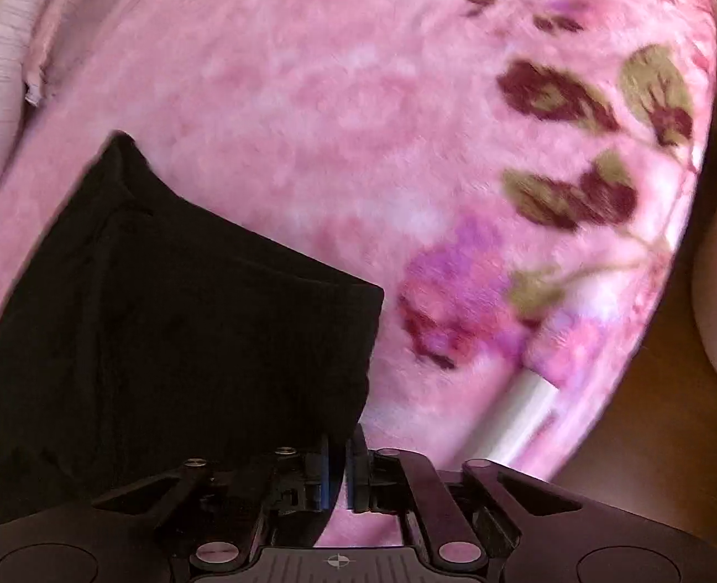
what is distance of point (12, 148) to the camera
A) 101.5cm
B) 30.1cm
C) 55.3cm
C) 55.3cm
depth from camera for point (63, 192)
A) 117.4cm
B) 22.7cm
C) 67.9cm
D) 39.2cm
D) 39.2cm
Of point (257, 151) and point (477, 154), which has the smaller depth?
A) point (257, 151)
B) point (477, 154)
B) point (477, 154)
